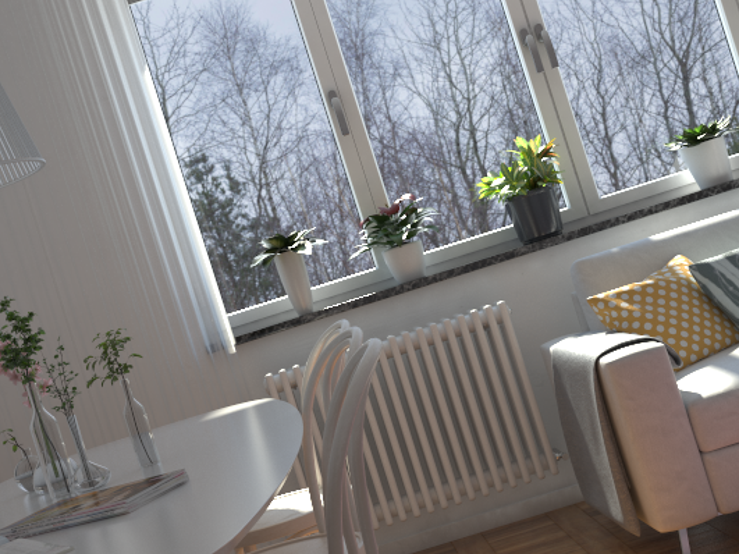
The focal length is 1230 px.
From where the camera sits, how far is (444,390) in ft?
14.8

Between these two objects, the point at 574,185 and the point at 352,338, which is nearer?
the point at 352,338

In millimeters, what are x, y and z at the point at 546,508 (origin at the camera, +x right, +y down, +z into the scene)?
(629, 832, 4498)

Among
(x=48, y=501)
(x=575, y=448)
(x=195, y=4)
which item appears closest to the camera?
(x=48, y=501)

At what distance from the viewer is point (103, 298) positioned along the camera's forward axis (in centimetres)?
435

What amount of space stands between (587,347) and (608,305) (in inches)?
10.0

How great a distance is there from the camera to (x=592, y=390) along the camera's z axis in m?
3.56

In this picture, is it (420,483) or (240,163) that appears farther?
(240,163)

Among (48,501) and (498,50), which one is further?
(498,50)

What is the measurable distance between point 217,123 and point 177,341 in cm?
90

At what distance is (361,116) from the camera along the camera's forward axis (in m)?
4.72

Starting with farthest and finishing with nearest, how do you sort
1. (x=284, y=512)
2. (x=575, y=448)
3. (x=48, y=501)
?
(x=575, y=448) > (x=284, y=512) > (x=48, y=501)

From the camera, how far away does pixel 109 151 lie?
4375 mm

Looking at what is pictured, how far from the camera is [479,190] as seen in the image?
4772 mm

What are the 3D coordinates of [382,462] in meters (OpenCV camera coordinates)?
(0.04, 0.64, 4.27)

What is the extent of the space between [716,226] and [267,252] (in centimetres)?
153

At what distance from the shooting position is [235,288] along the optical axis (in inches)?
186

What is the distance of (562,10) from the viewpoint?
4.80 meters

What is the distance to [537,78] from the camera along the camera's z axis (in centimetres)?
475

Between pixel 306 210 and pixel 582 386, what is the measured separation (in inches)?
57.9

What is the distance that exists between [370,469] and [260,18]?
177 centimetres

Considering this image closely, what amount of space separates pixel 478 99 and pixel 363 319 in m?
0.98

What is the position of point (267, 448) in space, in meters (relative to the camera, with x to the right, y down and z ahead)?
(-0.18, 0.30, 2.17)
